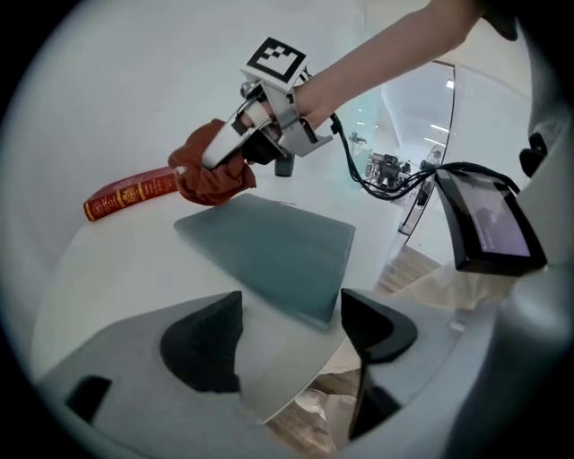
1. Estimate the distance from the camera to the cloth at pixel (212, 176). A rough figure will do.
16 cm
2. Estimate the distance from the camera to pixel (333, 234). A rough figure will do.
19 cm
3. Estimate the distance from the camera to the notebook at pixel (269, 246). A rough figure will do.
16 cm
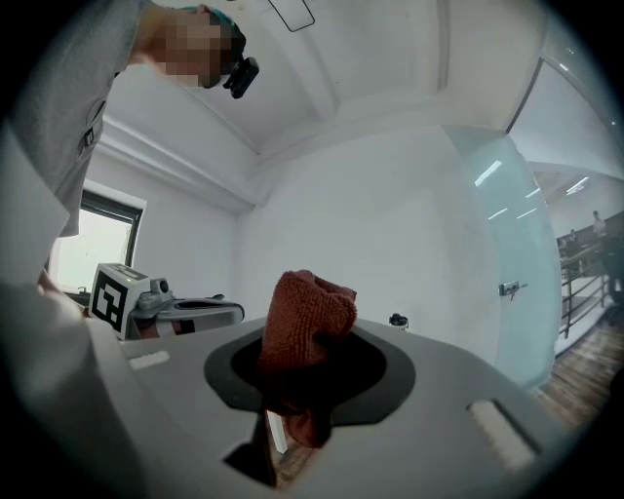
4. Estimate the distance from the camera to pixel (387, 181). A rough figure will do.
106 cm
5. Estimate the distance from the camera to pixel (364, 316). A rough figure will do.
97 cm
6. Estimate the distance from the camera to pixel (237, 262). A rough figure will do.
163 cm
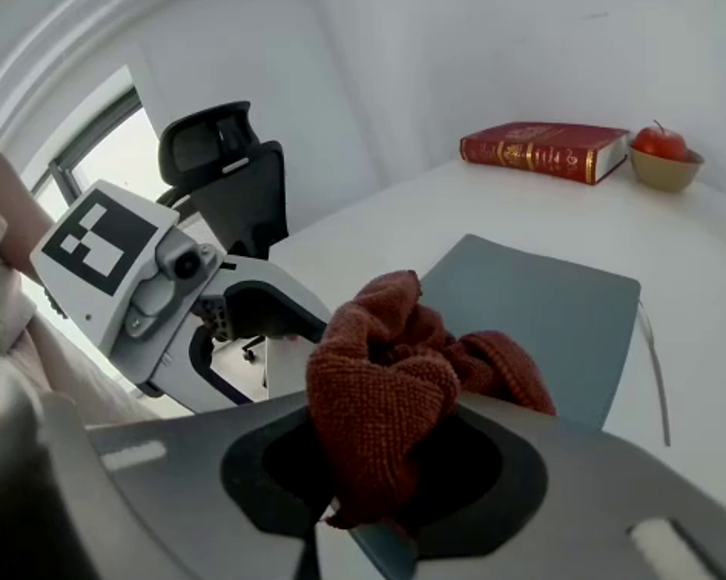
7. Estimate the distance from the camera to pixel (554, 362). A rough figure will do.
10 cm
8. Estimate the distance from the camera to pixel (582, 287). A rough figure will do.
12 cm
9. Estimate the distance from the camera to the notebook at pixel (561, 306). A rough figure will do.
12 cm
